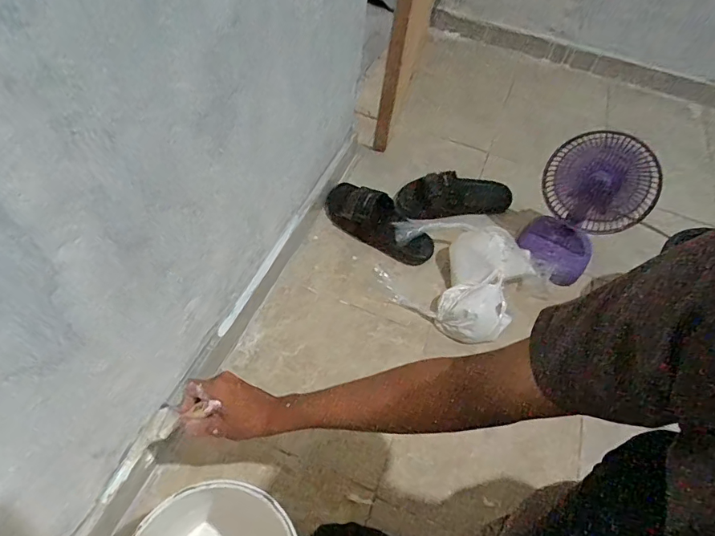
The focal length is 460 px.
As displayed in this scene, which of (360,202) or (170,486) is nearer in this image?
(170,486)

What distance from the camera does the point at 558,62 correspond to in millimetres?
1455

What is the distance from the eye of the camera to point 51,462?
0.480m

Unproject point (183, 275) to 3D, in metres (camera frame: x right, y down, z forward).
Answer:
(-0.222, 0.010, 0.587)

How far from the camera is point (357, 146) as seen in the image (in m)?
1.137

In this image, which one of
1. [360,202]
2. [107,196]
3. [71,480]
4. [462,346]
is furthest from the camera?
[360,202]

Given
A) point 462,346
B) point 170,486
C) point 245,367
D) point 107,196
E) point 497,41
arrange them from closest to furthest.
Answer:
1. point 107,196
2. point 170,486
3. point 245,367
4. point 462,346
5. point 497,41

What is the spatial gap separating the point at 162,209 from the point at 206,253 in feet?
0.497

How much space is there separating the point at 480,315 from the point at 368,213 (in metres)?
0.323

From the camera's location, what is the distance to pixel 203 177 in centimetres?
54.0

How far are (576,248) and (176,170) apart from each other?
819 millimetres

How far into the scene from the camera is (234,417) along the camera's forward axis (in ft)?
1.829

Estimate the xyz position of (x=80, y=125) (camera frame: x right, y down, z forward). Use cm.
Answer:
(-21.5, -11.1, 35.6)

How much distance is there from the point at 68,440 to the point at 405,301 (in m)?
0.577

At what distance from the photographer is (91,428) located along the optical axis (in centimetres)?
52.7

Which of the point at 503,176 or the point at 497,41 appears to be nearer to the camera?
the point at 503,176

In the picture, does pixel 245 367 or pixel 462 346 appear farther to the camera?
pixel 462 346

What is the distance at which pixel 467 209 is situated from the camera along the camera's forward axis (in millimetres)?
1059

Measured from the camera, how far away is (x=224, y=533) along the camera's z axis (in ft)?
2.084

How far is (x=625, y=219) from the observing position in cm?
88.0

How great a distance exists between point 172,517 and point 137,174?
18.38 inches

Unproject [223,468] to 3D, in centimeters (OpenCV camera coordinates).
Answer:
(-20.0, 29.9, 68.6)

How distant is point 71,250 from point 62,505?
323mm
